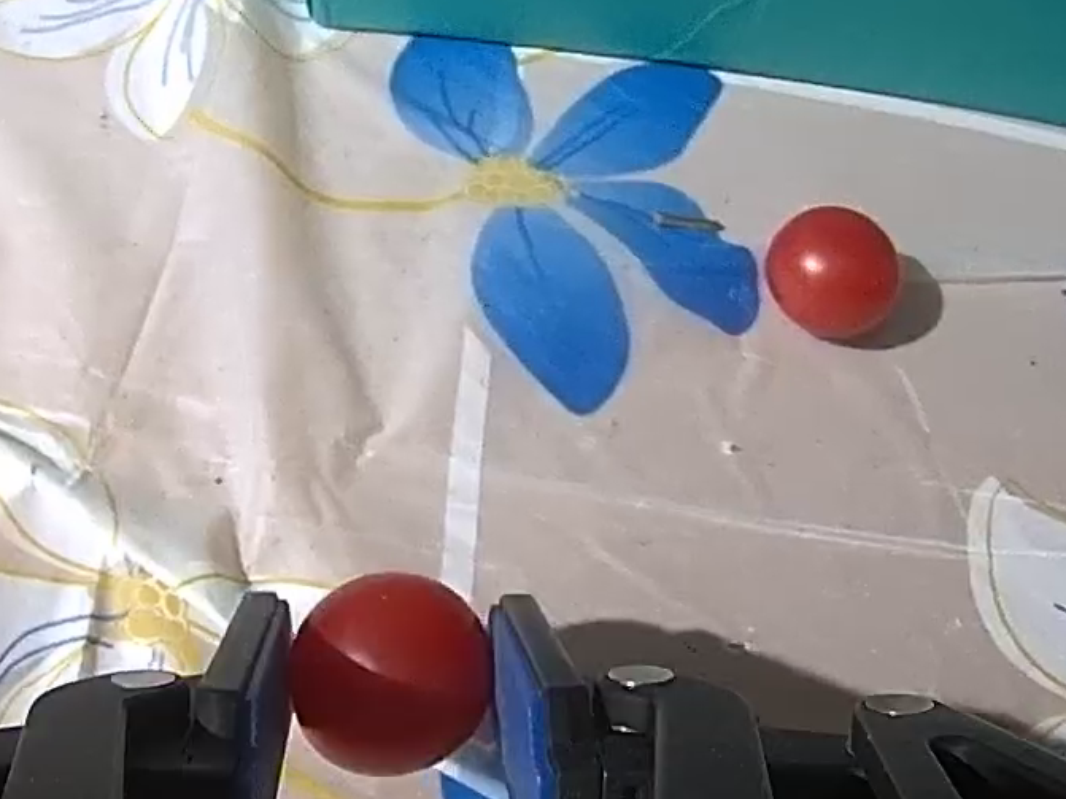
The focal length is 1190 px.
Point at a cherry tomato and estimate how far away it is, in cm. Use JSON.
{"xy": [391, 663], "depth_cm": 13.9}
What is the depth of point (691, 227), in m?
0.24
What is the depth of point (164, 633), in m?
0.19
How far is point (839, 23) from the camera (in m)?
0.25
